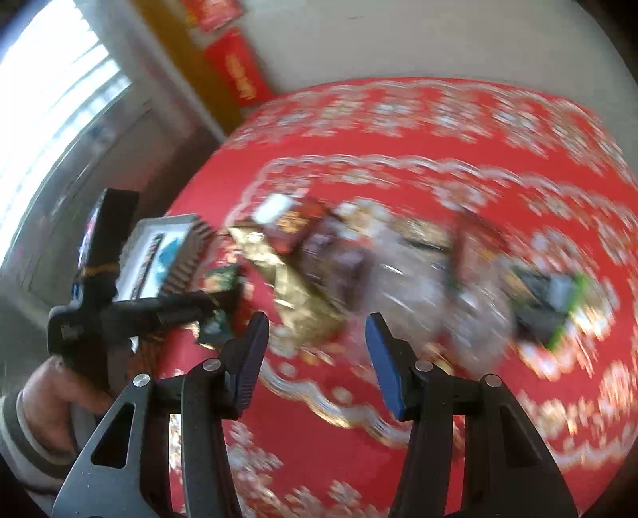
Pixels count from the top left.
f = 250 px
Weighing pixel (317, 346) against pixel (182, 387) for camera distance, the nearer is pixel (182, 387).
Of pixel (383, 125) and pixel (455, 252), the one sitting further away is pixel (383, 125).
The estimated depth of pixel (479, 220) from the camera is 16 cm.
The camera is separated from pixel (270, 204) by 27 cm.
Looking through the camera, pixel (238, 369) is about 8 cm away.
Taking depth into account, pixel (479, 220) and pixel (383, 125) are 23 cm apart.
